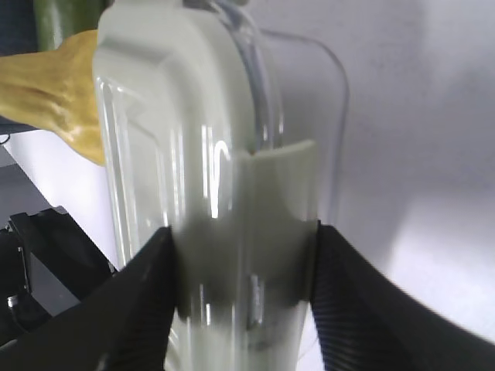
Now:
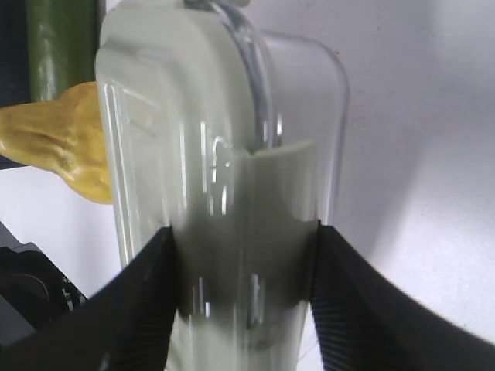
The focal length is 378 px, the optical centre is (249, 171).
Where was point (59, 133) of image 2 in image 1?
[55, 87]
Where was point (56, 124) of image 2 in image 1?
[50, 77]
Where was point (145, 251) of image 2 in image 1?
on the gripper
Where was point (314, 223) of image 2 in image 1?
on the gripper
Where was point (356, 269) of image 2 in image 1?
on the gripper
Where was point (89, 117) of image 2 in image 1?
[86, 69]
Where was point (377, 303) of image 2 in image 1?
on the gripper
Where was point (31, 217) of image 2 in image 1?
[57, 180]
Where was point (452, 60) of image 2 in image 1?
out of view
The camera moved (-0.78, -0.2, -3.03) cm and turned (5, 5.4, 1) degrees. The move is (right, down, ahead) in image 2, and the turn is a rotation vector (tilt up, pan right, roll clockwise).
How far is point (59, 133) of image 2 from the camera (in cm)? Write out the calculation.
Same point in image 1: (55, 87)
Lens distortion: small
Without the rotation = (55, 87) rotated by (-5, -5.4, -1) degrees = (10, 121)
Shift in x = 10 - 59 = -49 px
Pixels from centre = 10 - 249 = -239 px
Depth = (focal length × move right - pixels from centre × move ahead) / shift = (378 × (-0.78) - (-239) × (-3.03)) / (-49) = (-294.84 - 724.17) / (-49) = -1019.01 / (-49) = 20.8 cm
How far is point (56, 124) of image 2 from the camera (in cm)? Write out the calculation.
Same point in image 1: (50, 77)
Lens distortion: small
Without the rotation = (50, 77) rotated by (-5, -5.4, -1) degrees = (5, 111)
Shift in x = 5 - 56 = -51 px
Pixels from centre = 5 - 249 = -244 px
Depth = (focal length × move right - pixels from centre × move ahead) / shift = (378 × (-0.78) - (-244) × (-3.03)) / (-51) = (-294.84 - 739.32) / (-51) = -1034.16 / (-51) = 20.3 cm
